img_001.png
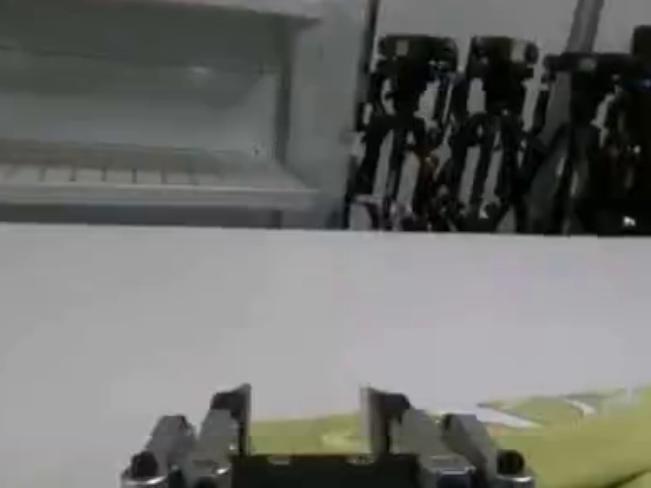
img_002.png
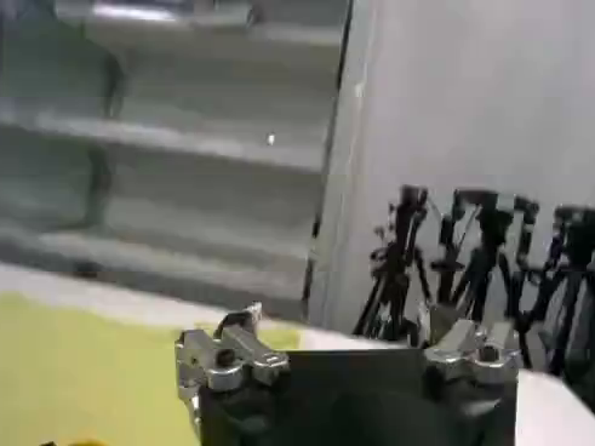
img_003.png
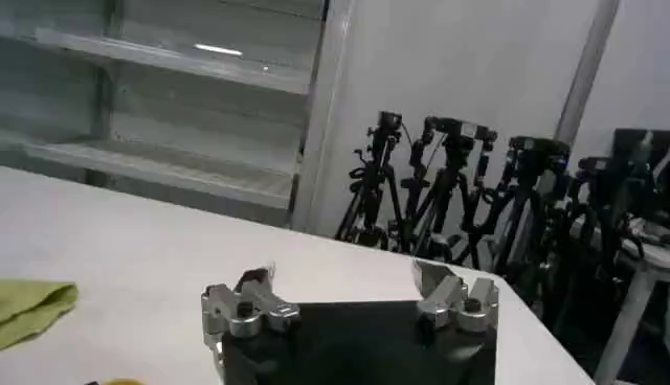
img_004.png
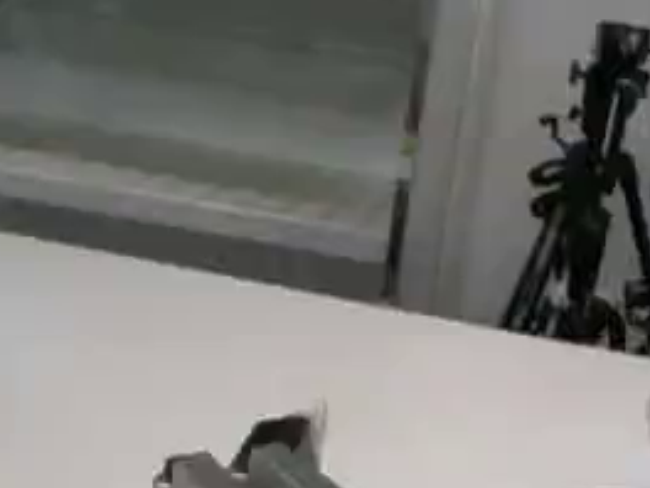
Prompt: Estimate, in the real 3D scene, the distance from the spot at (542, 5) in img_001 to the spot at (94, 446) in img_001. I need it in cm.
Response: Roughly 197.7cm

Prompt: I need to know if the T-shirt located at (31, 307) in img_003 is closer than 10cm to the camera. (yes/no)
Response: No

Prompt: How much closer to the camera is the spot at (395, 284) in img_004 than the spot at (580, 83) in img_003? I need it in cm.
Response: 49.8cm

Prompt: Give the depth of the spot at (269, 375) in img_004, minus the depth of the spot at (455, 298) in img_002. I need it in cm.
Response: -71.2cm

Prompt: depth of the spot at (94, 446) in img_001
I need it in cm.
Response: Roughly 26.4cm

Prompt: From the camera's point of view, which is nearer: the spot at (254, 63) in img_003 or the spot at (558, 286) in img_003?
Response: The spot at (558, 286) in img_003

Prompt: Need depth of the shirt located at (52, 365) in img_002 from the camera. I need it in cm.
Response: Roughly 42.9cm

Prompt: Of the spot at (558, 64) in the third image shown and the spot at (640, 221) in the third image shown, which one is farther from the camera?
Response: The spot at (558, 64) in the third image shown

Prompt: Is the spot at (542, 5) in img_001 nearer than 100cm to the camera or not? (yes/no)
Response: No

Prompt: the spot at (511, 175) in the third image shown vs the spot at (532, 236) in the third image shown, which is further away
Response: The spot at (511, 175) in the third image shown

